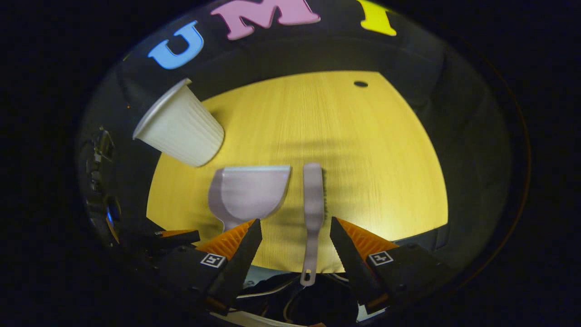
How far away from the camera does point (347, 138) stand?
28.4 cm

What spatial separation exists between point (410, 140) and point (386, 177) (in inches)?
5.19

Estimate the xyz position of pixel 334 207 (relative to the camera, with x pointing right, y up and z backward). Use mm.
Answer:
(74, -79, -235)

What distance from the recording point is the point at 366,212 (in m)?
0.22

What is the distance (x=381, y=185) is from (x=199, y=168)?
1.475 feet

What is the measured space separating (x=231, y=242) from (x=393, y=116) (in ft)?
1.37

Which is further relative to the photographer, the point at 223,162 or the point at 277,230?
the point at 223,162

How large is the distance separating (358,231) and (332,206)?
0.437 ft

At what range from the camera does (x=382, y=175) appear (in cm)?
23.8

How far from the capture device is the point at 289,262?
0.21m

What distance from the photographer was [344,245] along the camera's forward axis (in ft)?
0.34

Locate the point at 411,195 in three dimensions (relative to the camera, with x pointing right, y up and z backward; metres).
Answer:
(0.234, -0.064, -0.207)

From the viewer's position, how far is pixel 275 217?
25.2 cm

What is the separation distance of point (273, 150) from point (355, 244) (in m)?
0.26

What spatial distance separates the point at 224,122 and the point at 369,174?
1.411 feet

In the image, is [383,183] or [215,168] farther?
[215,168]

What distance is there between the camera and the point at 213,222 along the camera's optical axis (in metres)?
0.28

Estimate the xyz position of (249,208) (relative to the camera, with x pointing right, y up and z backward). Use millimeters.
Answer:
(-84, -94, -271)

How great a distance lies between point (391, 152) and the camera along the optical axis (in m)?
0.25

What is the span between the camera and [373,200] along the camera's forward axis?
0.738 feet

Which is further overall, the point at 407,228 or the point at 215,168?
the point at 215,168
